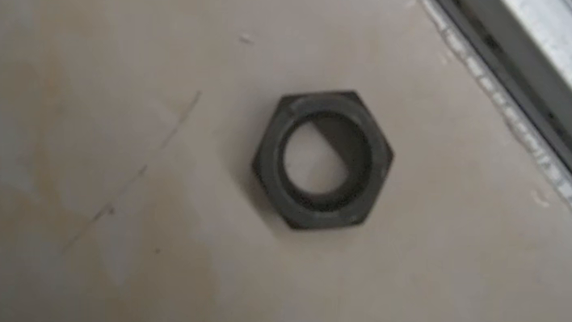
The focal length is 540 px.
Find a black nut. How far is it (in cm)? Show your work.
Position in the image: (334, 110)
Edge pixels: (254, 163), (393, 156)
Span in the image = √((393 − 254)² + (163 − 156)²) = 139 px
Physical span ≈ 2.1 cm
Depth = focal length × physical span / span in the image = 540 × 2.1 / 139 = 8.2 cm
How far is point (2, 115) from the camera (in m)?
0.09
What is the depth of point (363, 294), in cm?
9.4
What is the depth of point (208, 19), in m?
0.09
